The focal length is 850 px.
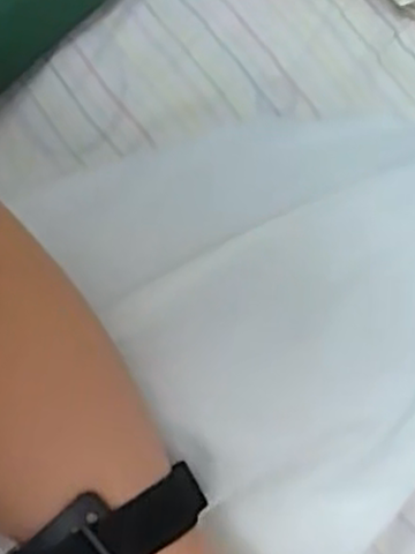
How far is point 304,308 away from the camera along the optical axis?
0.360m

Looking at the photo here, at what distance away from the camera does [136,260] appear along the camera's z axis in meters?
0.381

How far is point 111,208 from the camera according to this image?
0.399m

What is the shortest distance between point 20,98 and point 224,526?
30.5cm

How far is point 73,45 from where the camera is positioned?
56.0 cm

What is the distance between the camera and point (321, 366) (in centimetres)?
36.0

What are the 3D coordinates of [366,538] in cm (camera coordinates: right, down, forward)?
(7.0, 11.4, 38.5)

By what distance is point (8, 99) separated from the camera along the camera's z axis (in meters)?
0.546

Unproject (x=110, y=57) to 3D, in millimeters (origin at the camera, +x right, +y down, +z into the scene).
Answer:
(-64, -144, 550)

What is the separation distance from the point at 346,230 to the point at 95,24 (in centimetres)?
27.8

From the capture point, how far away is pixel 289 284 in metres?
0.361

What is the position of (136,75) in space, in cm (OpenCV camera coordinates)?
(-4.6, -13.1, 54.5)

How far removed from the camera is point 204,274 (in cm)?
36.9

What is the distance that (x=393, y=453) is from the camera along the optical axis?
0.368 metres
